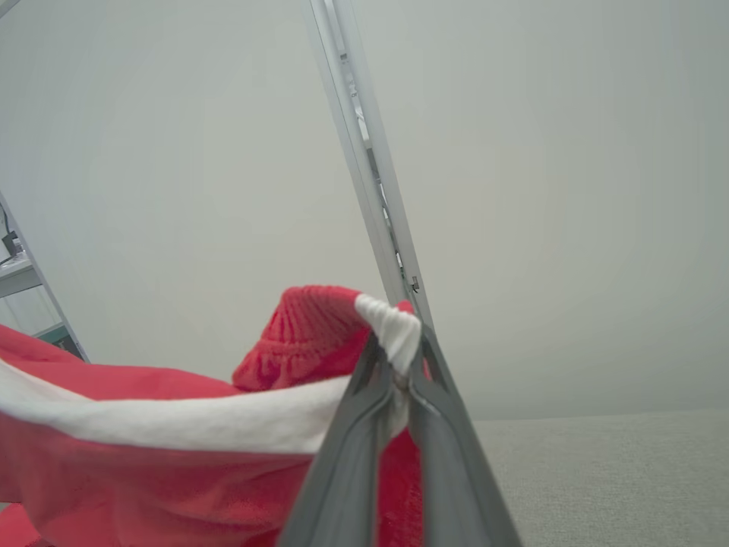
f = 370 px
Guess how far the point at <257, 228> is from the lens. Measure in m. ~0.785 m
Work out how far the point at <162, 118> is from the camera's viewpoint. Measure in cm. ~80.0 cm
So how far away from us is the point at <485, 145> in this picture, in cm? ~58.9 cm
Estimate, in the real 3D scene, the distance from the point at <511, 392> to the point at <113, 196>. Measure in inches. ~38.2 in
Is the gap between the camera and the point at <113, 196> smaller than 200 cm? Yes
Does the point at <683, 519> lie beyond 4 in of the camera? Yes
